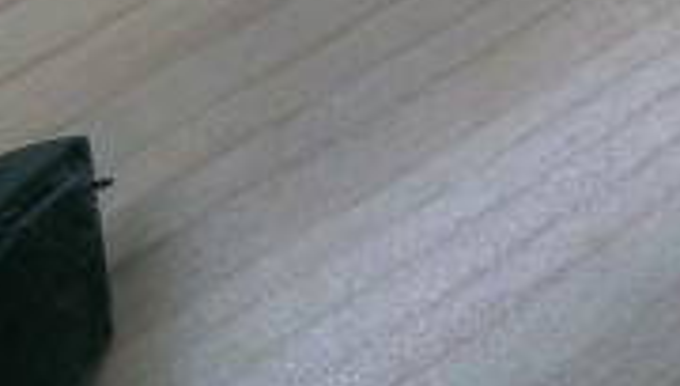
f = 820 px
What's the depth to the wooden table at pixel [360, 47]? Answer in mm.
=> ~110 millimeters.
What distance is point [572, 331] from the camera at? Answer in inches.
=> ~3.7 inches.
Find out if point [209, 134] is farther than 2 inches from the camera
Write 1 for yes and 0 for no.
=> 1
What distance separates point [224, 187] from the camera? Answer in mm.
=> ~105 millimeters.
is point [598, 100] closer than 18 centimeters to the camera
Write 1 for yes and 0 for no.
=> 1
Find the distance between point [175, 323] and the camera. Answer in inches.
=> ~3.9 inches.
